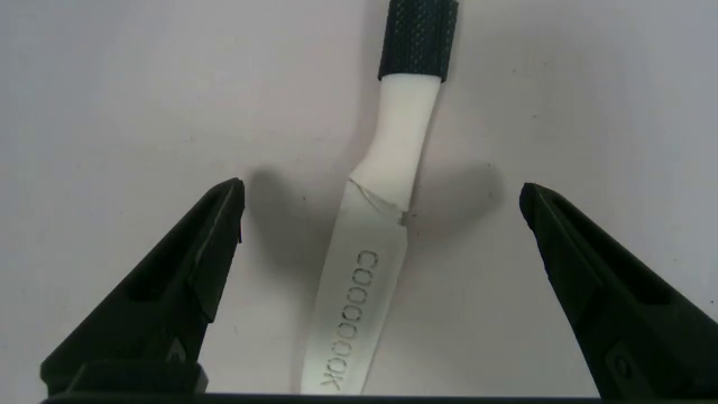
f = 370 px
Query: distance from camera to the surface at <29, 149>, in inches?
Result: 6.3
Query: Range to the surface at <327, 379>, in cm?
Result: 16.6
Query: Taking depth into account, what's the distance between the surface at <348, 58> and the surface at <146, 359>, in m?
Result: 0.138
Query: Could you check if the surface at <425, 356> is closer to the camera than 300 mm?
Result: Yep.
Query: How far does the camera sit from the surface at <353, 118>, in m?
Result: 0.165
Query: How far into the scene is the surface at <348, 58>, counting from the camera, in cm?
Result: 16.3
